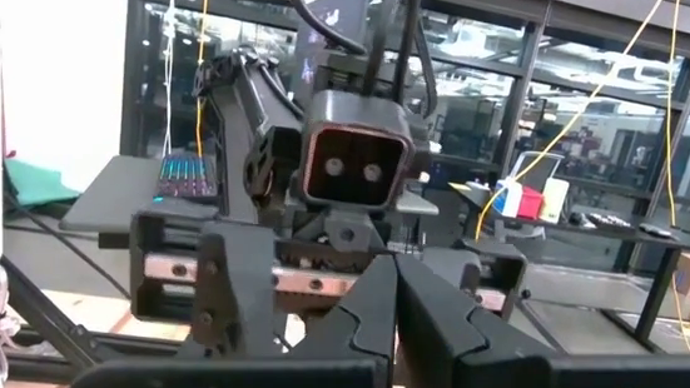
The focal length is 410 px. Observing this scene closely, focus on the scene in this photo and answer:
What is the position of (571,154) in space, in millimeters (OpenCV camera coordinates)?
(2031, -353, 3539)

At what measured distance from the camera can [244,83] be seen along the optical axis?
41.9 centimetres

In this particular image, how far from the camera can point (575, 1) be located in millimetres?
3074

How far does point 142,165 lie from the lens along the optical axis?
3.818 ft

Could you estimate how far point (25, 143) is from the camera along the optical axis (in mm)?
3139

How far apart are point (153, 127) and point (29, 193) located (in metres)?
0.967

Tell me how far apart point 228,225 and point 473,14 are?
11.965ft

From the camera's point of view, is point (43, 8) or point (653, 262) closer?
point (43, 8)

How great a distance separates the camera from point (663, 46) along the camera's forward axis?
10.682 ft

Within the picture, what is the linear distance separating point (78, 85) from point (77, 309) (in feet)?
10.358

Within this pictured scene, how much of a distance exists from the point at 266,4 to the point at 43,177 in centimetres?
212.8

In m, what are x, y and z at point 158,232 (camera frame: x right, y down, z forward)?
(-0.082, 0.017, 0.182)

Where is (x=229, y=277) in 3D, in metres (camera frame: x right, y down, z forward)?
(-0.043, 0.031, 0.153)

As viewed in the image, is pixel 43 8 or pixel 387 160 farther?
pixel 43 8

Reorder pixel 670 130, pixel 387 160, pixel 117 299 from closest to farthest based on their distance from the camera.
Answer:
pixel 387 160
pixel 117 299
pixel 670 130

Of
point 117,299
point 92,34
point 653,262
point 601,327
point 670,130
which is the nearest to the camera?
point 117,299

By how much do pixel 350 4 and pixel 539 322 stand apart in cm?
256.0

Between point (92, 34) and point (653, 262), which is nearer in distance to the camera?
point (92, 34)

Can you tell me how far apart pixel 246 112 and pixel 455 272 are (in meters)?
0.292

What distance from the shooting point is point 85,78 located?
3.104 metres

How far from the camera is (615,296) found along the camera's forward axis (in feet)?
10.888

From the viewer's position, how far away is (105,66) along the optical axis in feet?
10.193

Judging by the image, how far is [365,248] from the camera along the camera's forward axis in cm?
19.2
